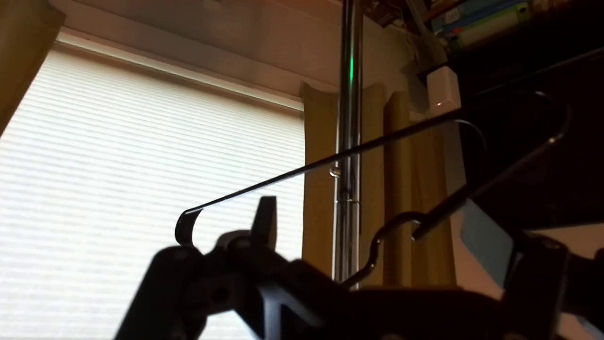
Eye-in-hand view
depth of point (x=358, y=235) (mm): 315
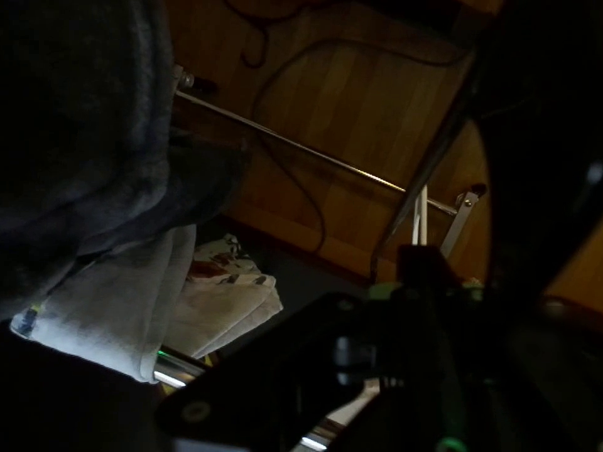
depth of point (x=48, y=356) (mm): 785
